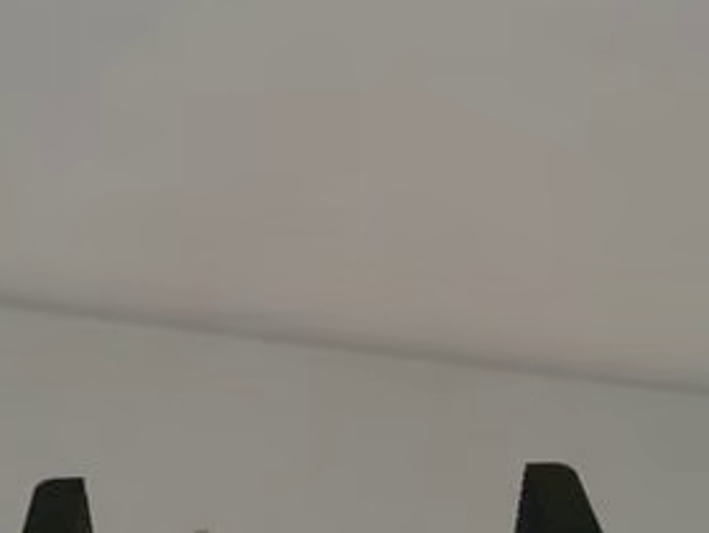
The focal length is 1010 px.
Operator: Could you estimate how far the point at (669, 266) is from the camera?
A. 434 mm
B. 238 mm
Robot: A.
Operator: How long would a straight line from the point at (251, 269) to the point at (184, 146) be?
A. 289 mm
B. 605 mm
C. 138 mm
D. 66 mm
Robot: D.
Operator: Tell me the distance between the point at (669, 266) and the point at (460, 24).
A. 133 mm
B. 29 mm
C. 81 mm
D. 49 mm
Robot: A.
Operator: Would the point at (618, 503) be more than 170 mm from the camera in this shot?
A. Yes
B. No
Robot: A.
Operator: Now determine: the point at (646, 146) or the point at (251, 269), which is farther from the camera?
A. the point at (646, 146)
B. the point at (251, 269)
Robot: B.
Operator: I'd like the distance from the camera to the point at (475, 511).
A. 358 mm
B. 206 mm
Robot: A.
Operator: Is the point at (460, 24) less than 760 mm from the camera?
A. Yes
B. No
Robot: A.
